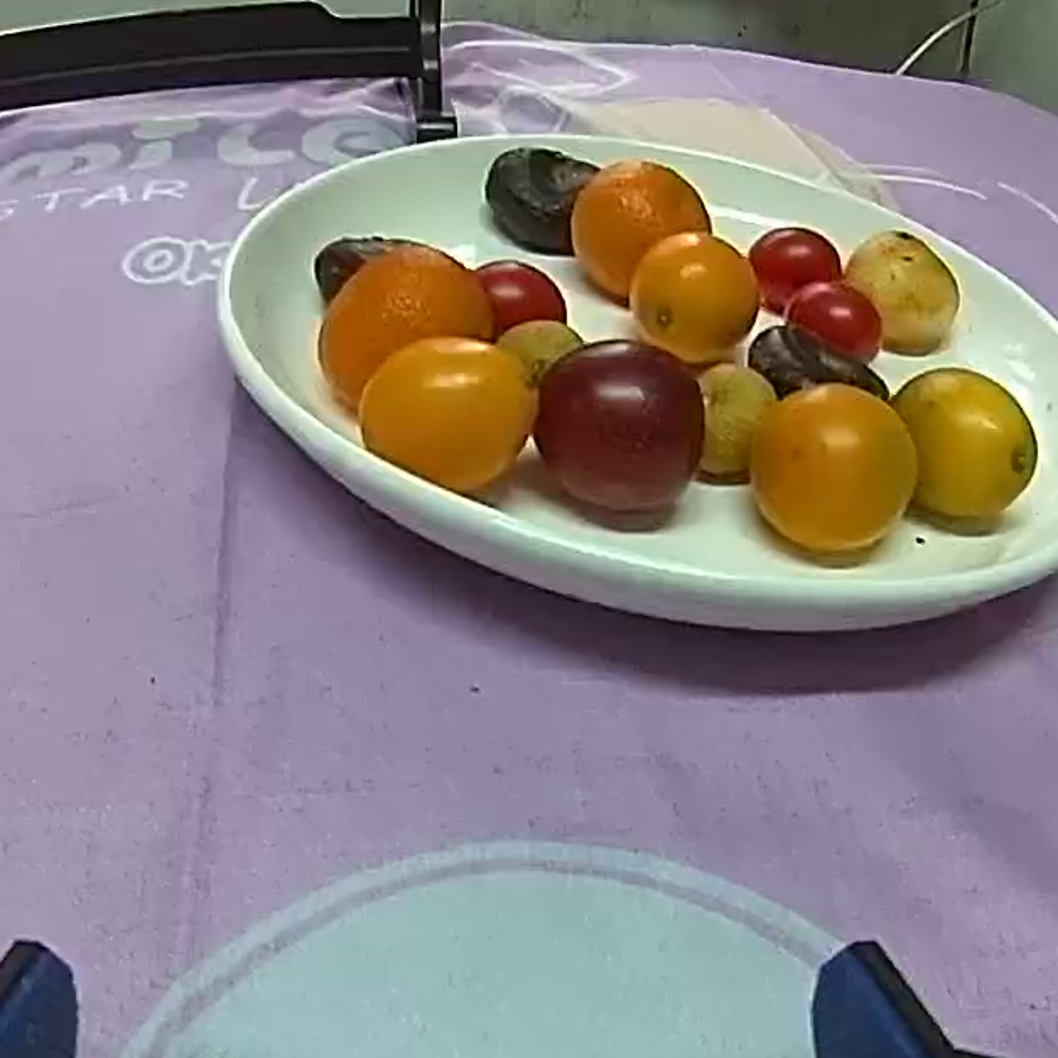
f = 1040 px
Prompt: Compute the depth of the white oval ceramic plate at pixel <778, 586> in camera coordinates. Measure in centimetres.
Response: The camera is 17.8 cm from the white oval ceramic plate at pixel <778, 586>.

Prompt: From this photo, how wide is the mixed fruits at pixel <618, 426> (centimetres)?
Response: roughly 3.7 cm

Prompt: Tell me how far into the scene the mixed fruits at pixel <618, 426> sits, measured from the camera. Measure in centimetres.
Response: I'd say 21.2 cm.

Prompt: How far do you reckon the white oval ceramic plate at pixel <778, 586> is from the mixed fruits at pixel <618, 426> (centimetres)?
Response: That's roughly 5.5 cm.

